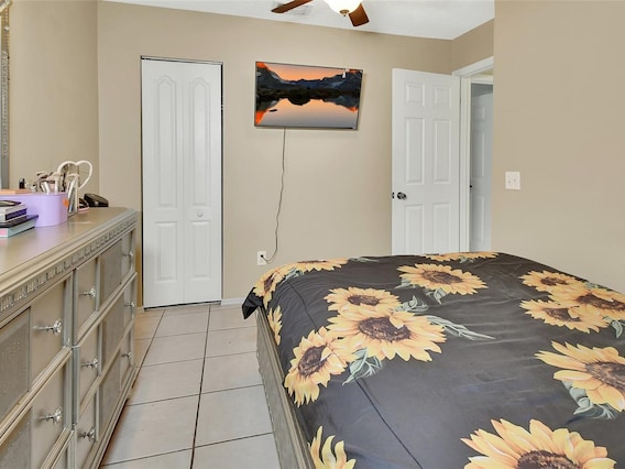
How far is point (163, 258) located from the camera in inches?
133

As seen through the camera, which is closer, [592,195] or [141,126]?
[592,195]

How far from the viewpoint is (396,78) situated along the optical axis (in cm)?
358

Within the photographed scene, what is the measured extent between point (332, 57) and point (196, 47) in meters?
1.15

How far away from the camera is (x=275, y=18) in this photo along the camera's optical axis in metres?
3.39

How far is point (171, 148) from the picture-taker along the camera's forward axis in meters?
3.31

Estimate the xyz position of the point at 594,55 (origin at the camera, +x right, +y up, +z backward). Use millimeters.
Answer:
(1415, 896, -1964)

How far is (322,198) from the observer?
12.0ft

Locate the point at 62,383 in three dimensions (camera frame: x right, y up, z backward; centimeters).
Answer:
(-69, -41, -113)

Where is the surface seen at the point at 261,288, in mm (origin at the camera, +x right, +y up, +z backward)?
(-238, -256, -1896)

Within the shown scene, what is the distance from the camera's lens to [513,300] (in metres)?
1.35

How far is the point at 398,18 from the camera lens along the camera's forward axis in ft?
11.0

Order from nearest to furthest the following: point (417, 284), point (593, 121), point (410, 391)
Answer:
point (410, 391) → point (417, 284) → point (593, 121)

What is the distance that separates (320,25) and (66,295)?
10.5ft

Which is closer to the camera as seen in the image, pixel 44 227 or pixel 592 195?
pixel 44 227

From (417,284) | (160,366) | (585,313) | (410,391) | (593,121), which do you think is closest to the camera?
(410,391)

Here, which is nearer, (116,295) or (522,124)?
(116,295)

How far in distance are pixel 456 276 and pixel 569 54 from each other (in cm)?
146

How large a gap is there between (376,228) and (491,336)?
110 inches

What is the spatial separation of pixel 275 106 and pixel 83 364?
8.65 ft

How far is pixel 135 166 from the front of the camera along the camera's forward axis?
327 centimetres

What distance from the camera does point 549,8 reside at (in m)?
2.21

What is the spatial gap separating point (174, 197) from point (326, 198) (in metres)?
1.30
